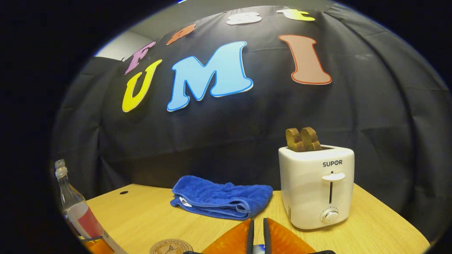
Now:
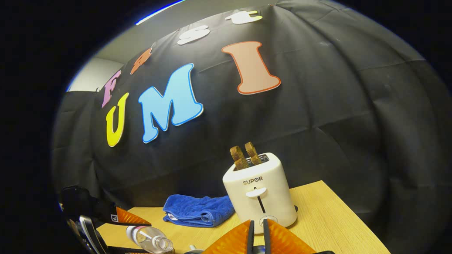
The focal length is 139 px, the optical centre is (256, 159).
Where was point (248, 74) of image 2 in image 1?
[302, 65]
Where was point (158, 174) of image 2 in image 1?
[175, 149]
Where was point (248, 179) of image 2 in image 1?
[328, 160]
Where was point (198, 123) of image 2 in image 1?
[242, 99]
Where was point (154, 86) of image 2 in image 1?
[195, 56]
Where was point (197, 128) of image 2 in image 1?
[239, 104]
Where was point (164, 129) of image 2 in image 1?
[199, 98]
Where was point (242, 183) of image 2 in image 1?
[320, 164]
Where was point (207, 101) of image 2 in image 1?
[256, 80]
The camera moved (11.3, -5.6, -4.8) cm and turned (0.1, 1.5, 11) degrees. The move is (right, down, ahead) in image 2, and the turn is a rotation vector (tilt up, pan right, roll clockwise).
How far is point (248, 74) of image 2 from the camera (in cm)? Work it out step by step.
Match in image 1: (302, 65)
Lens distortion: too large to triangulate
Depth ≈ 42.7 cm
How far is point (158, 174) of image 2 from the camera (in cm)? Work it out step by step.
Match in image 1: (175, 149)
Lens distortion: too large to triangulate
Depth ≈ 50.5 cm
